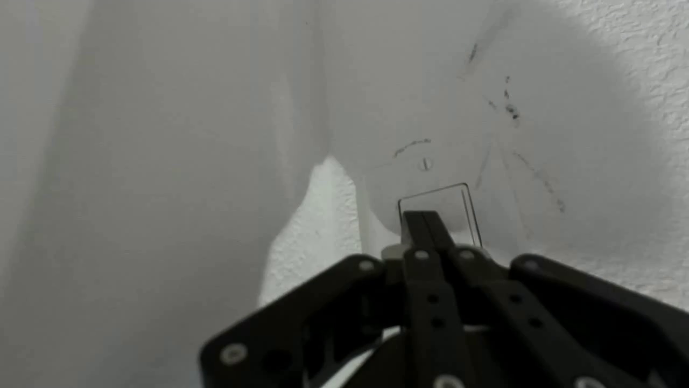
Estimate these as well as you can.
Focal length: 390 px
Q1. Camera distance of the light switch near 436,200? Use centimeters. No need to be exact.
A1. 19

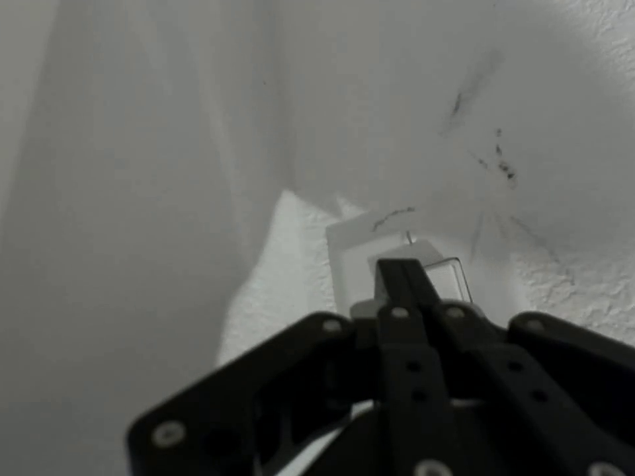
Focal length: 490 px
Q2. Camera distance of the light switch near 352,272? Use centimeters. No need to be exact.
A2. 22

